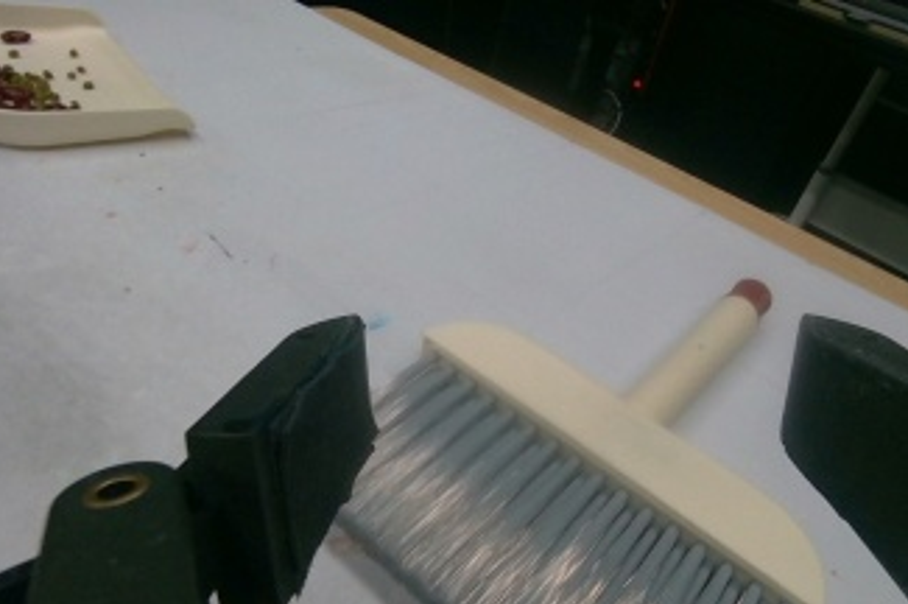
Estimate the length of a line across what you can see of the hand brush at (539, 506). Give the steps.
Actual size ~ 12.7 cm
Edges: (353, 535), (740, 477)
Size in pixels = sqrt((740 - 353)**2 + (535 - 477)**2) = 391 px
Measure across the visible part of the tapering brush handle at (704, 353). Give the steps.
Actual size ~ 2.0 cm
Edges: (687, 336), (719, 367)
Size in pixels = sqrt((719 - 687)**2 + (367 - 336)**2) = 45 px
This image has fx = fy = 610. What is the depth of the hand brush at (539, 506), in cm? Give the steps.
Distance from the camera = focal length * actual size / size in pixels = 610 * 12.7 / 391 = 19.8 cm
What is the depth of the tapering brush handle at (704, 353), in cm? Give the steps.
Distance from the camera = focal length * actual size / size in pixels = 610 * 2.0 / 45 = 27.1 cm
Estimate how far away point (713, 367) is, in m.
0.27
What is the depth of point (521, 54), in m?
1.49
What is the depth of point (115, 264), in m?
0.26
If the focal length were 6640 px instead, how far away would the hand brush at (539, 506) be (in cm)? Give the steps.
Distance from the camera = focal length * actual size / size in pixels = 6640 * 12.7 / 391 = 215.7 cm
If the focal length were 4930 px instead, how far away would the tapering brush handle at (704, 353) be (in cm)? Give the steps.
Distance from the camera = focal length * actual size / size in pixels = 4930 * 2.0 / 45 = 219.1 cm
